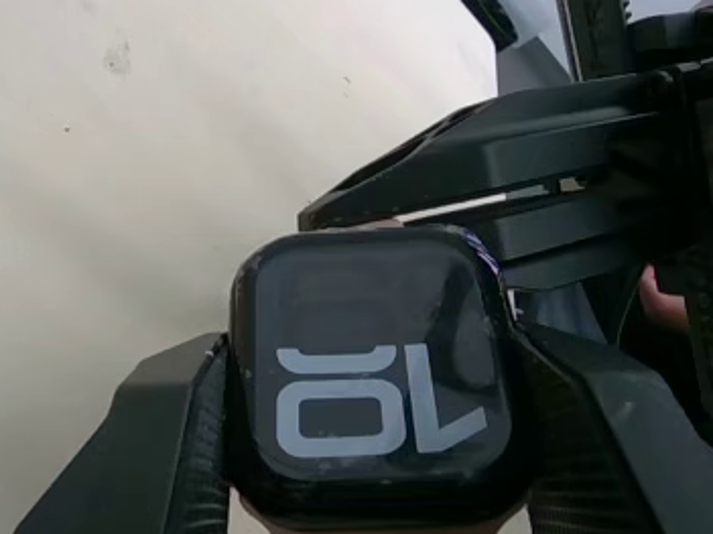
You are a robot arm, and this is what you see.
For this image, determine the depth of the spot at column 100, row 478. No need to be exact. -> 7 cm
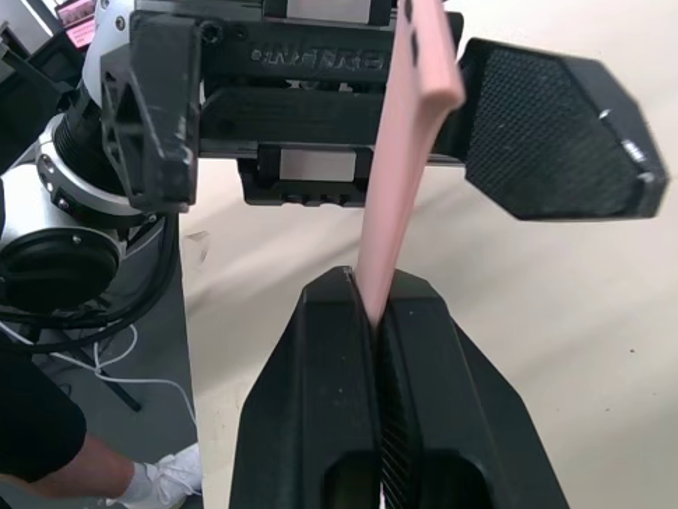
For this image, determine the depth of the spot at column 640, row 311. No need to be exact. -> 22 cm
